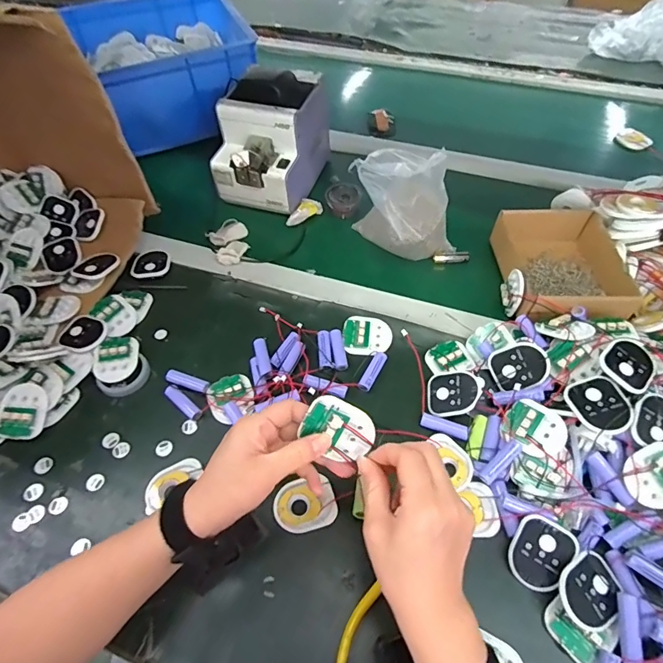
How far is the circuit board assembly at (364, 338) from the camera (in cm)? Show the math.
Opposite edges: (342, 335), (392, 335)
Physical size: about 6.0 cm
Size in pixels = 392 - 342 = 50 px
Focal length: about 450 px
Distance = focal length * physical size / size in pixels = 450 * 6.0 / 50 = 54.0 cm
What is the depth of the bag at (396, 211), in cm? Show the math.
Opposite edges: (401, 149), (401, 257)
Physical size: about 13.9 cm
Size in pixels = 257 - 149 = 108 px
Distance = focal length * physical size / size in pixels = 450 * 13.9 / 108 = 57.9 cm
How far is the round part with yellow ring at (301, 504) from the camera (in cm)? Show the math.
Opposite edges: (273, 515), (335, 497)
Physical size: about 6.2 cm
Size in pixels = sqrt((335 - 273)^2 + (515 - 497)^2) = 65 px
Distance = focal length * physical size / size in pixels = 450 * 6.2 / 65 = 42.9 cm
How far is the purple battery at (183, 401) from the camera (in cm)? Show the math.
Opposite edges: (166, 386), (198, 418)
Physical size: about 5.1 cm
Size in pixels = sqrt((198 - 166)^2 + (418 - 386)^2) = 45 px
Distance = focal length * physical size / size in pixels = 450 * 5.1 / 45 = 51.0 cm
